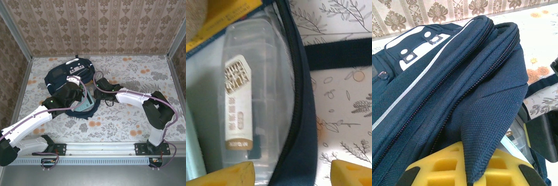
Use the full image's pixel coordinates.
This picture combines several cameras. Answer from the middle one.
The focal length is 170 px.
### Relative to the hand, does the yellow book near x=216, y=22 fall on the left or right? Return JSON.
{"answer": "left"}

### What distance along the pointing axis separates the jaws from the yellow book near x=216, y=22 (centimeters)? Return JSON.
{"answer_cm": 8.4}

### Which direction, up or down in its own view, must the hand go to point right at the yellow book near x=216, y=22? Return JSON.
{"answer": "up"}

